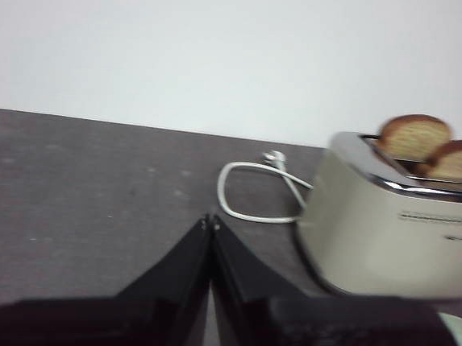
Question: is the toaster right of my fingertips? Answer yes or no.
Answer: Yes.

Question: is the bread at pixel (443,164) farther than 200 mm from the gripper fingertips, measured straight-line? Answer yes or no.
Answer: Yes.

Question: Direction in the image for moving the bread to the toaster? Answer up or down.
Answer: Down.

